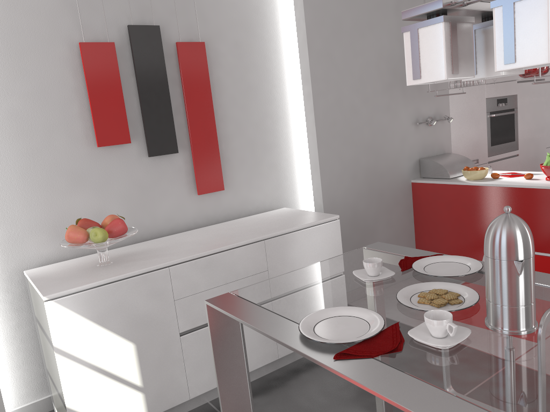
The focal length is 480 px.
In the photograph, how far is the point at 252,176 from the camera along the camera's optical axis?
3.52 metres

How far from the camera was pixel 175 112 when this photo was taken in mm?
3144

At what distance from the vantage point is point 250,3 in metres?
3.40

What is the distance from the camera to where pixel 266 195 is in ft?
11.8

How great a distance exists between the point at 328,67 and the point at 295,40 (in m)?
0.34

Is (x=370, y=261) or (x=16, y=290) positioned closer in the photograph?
(x=370, y=261)

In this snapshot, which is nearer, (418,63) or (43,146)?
(418,63)

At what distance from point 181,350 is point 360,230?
75.2 inches

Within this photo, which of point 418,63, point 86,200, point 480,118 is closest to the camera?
point 418,63

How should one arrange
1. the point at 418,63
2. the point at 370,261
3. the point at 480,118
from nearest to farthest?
the point at 418,63, the point at 370,261, the point at 480,118

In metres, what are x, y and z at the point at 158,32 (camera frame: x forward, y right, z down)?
(2.98, -0.73, -1.08)

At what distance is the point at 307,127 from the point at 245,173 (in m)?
0.61

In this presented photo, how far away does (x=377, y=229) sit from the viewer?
4.04m

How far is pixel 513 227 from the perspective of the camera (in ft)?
3.43

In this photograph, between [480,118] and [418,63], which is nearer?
[418,63]

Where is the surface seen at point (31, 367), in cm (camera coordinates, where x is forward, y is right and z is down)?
(276, -141, 94)

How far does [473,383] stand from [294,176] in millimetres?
2908

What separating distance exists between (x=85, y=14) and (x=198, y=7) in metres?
0.75

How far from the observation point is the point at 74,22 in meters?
2.75

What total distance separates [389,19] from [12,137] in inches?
116

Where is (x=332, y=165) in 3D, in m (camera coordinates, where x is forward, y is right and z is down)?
(3.69, 0.44, -0.31)

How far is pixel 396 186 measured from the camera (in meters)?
4.13

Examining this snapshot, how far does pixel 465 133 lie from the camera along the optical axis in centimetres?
464
